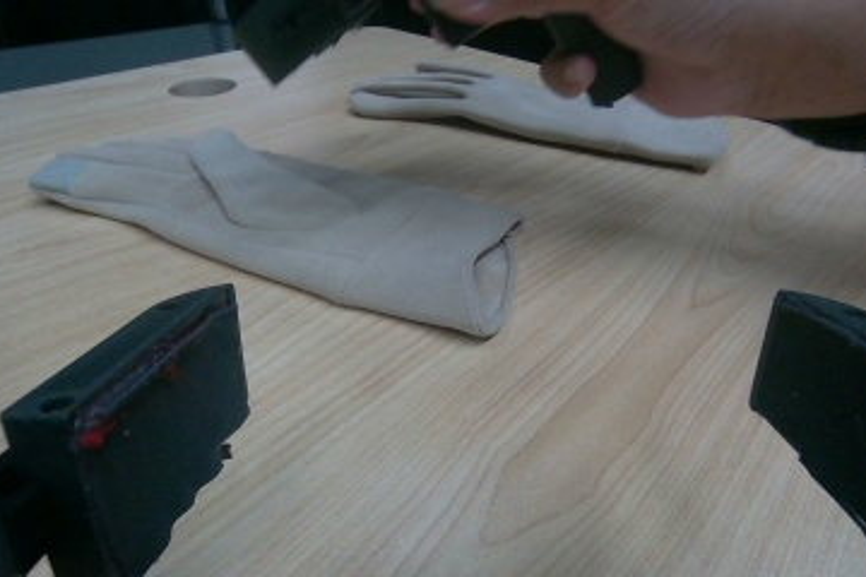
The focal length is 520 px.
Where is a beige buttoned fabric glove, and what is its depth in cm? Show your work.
Location: (511, 104)
Edges: (361, 83), (724, 142)
Size in pixels = √((724 − 361)² + (142 − 83)²) = 368 px
True size ≈ 24.5 cm
Distance = focal length × true size / size in pixels = 520 × 24.5 / 368 = 34.6 cm
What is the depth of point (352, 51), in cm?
50.5
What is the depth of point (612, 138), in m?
0.316
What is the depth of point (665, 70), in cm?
19.9
